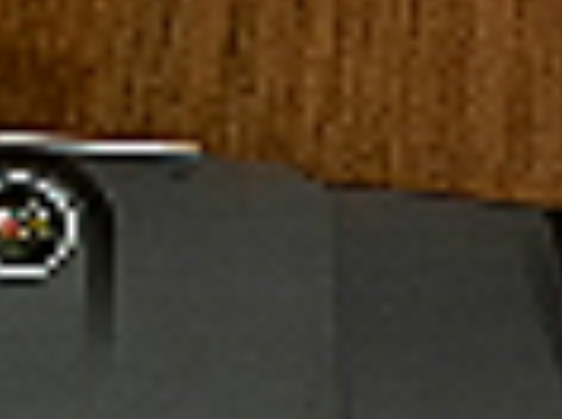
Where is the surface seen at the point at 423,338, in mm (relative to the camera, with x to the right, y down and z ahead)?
(87, 79, 521)

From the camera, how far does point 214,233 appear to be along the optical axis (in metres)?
0.483

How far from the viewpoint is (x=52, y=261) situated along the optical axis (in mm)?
455

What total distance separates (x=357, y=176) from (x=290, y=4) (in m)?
0.188

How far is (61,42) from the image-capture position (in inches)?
31.01

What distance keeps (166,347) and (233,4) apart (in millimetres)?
479

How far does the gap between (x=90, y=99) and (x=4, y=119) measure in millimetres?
75

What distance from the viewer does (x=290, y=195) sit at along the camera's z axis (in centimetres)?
50.4

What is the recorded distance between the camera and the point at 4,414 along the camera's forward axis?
42.6 cm

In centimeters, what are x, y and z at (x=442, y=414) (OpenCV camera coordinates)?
(9.7, 12.3, 50.9)

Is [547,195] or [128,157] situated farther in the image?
[547,195]

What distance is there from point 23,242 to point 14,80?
35.4cm

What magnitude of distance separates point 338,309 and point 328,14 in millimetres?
456

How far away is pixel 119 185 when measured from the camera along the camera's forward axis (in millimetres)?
479

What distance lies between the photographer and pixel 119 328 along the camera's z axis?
1.479ft

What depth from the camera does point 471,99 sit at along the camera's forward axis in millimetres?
894

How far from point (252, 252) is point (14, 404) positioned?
0.488 ft

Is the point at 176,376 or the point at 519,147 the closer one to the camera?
the point at 176,376

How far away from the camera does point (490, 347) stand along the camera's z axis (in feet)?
1.751

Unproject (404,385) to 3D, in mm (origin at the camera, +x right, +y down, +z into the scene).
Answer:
(74, 106, 510)

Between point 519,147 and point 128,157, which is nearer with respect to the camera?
point 128,157
